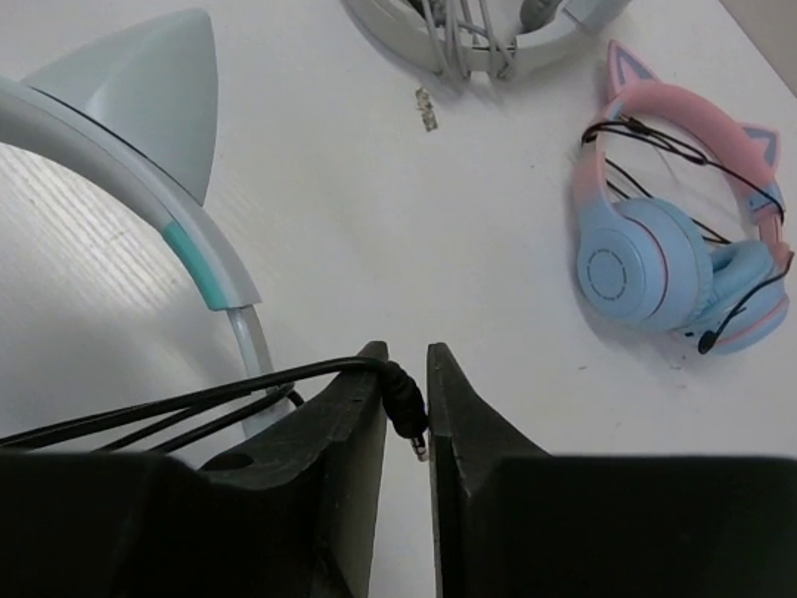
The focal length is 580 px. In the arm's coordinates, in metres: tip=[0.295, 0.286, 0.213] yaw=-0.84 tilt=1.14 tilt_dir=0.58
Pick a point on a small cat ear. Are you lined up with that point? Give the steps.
Small cat ear: pixel (628, 71)
Where the gripper would land, going straight down: (307, 392)
Offset right in the image ≈ 0.217 m
Offset up in the image ≈ 0.239 m
Image right, in the arm's axes = (cos(yaw), sin(yaw)) = (cos(-0.84), sin(-0.84)) = (0.667, -0.745)
Image up, in the arm's axes = (-sin(yaw), cos(yaw)) = (0.745, 0.667)
Move = offset right × image right + offset up × image up = 0.217 × (0.667, -0.745) + 0.239 × (0.745, 0.667) = (0.323, -0.002) m
Target = tip + move = (0.295, 0.286) + (0.323, -0.002) = (0.618, 0.284) m
Distance to move = √(0.323² + (-0.002)²) = 0.323 m
Lined up (within 0.02 m)? 0.323 ≥ 0.02, so no
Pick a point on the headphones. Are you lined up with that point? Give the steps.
Headphones: pixel (650, 276)
Where the gripper would land, going straight down: (307, 392)
Offset right in the image ≈ 0.188 m
Offset up in the image ≈ 0.069 m
Image right, in the arm's axes = (cos(yaw), sin(yaw)) = (cos(-0.84), sin(-0.84)) = (0.667, -0.745)
Image up, in the arm's axes = (-sin(yaw), cos(yaw)) = (0.745, 0.667)
Move = offset right × image right + offset up × image up = 0.188 × (0.667, -0.745) + 0.069 × (0.745, 0.667) = (0.177, -0.094) m
Target = tip + move = (0.295, 0.286) + (0.177, -0.094) = (0.472, 0.192) m
Distance to move = √(0.177² + (-0.094)²) = 0.200 m
Lined up (within 0.02 m)? 0.200 ≥ 0.02, so no
